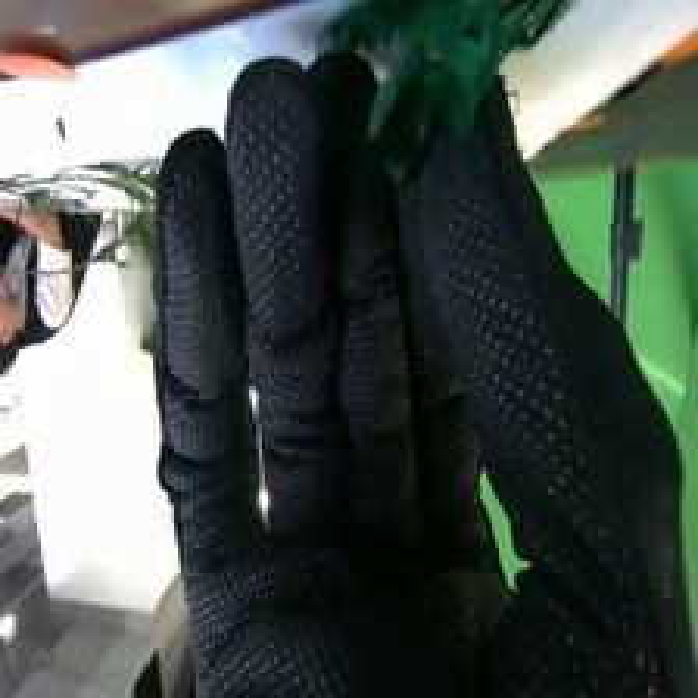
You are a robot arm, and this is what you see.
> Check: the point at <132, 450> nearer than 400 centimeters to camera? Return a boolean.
True
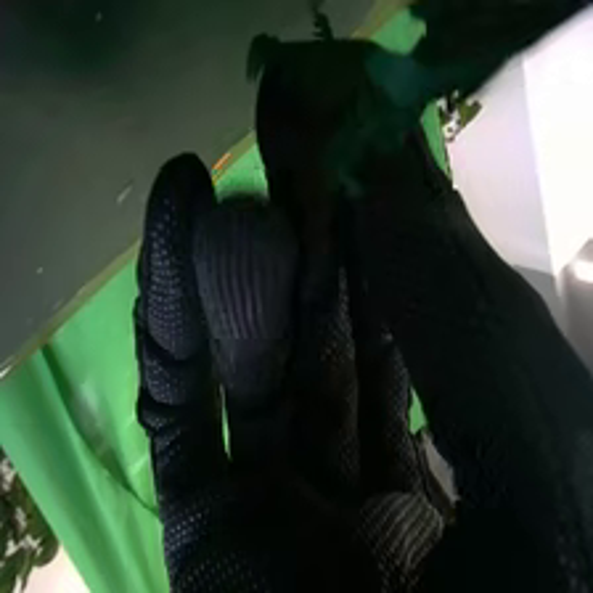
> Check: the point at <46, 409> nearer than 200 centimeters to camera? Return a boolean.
True
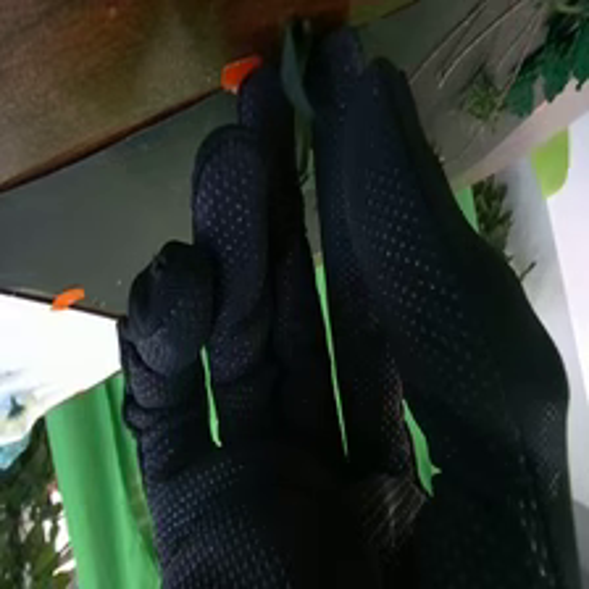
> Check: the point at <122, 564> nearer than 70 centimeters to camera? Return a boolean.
False
